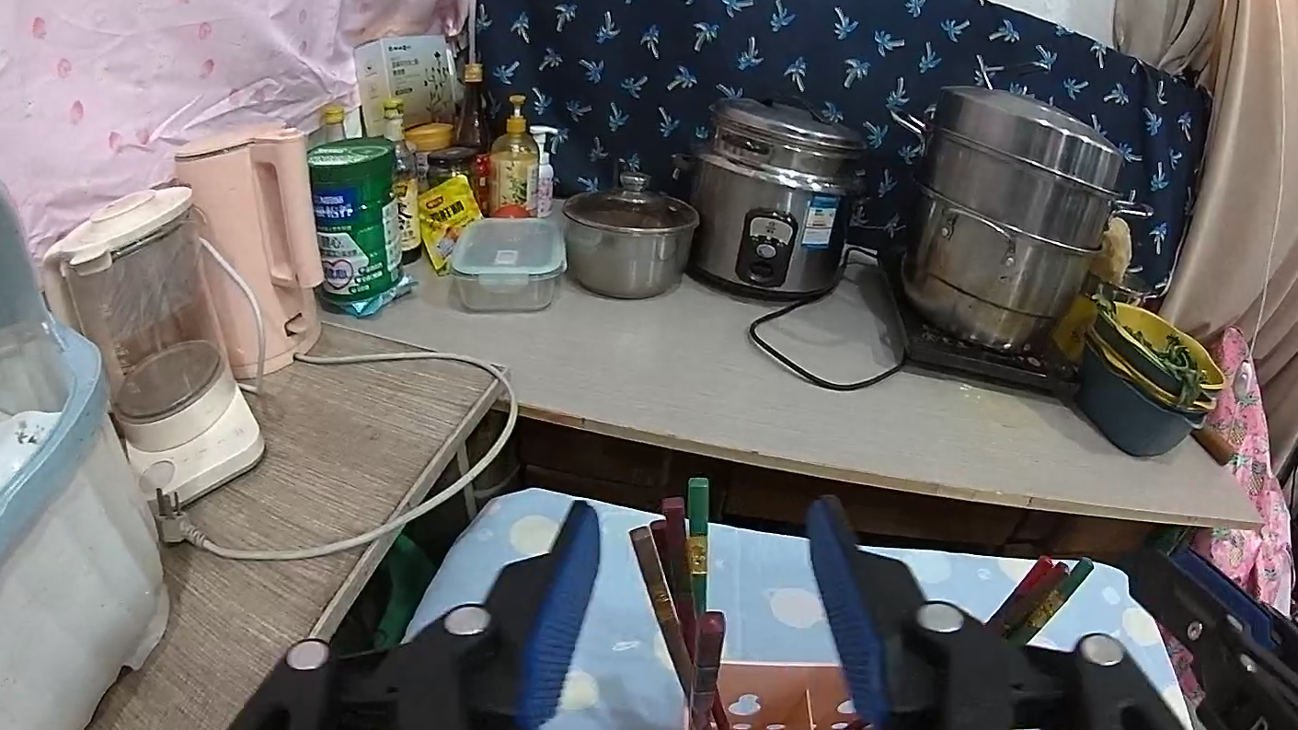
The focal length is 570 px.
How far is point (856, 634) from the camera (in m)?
0.08
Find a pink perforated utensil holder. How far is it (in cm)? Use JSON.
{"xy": [784, 706], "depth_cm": 24.9}
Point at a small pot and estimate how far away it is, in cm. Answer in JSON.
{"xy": [631, 237], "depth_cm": 71.0}
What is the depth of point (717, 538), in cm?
47.8
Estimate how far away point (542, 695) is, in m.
0.07
